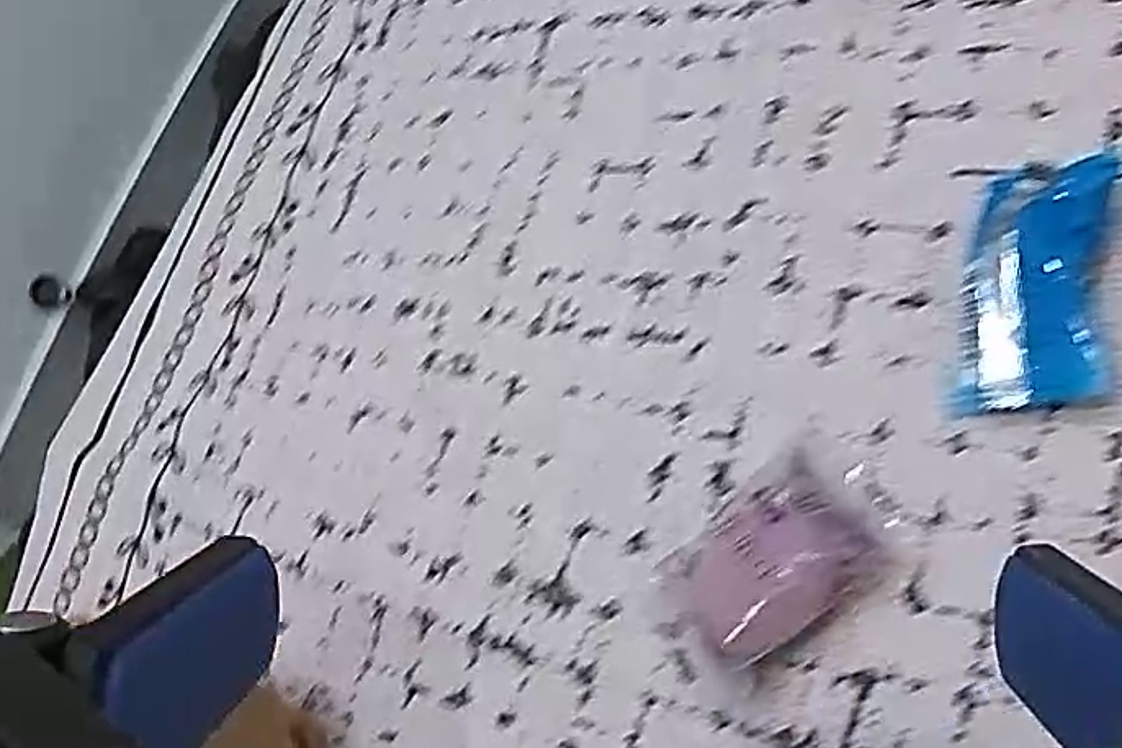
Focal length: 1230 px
Which side of the photo is the pink packet located at (777, 557) not on, left or right?
Options: right | left
Answer:
left
If a robot asked for the rightmost of the blue packet located at (1036, 283) and the pink packet located at (777, 557) picked the blue packet located at (1036, 283), did it make a mistake?
Options: yes | no
Answer:
no
